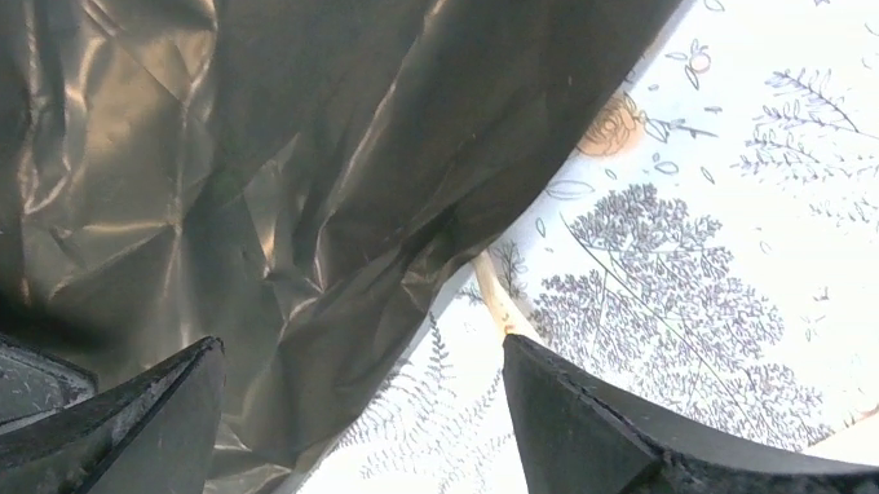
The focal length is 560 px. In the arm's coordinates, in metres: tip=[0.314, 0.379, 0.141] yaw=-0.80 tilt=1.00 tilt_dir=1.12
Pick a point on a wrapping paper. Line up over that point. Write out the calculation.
Wrapping paper: pixel (697, 265)
Going straight down, the gripper lands at: (498, 325)
Error right in the image ~ 0.084 m
Error up in the image ~ 0.026 m
Image right, in the arm's axes = (cos(yaw), sin(yaw)) = (cos(-0.80), sin(-0.80)) = (0.697, -0.717)
Image up, in the arm's axes = (-sin(yaw), cos(yaw)) = (0.717, 0.697)
Move = error right * image right + error up * image up = 0.084 * (0.697, -0.717) + 0.026 * (0.717, 0.697) = (0.077, -0.042) m
Goal = tip + move = (0.314, 0.379) + (0.077, -0.042) = (0.391, 0.337) m
Length of the move = sqrt(0.077**2 + (-0.042)**2) = 0.088 m
Lined up to begin with (within 0.02 m)? 0.088 >= 0.02, so no
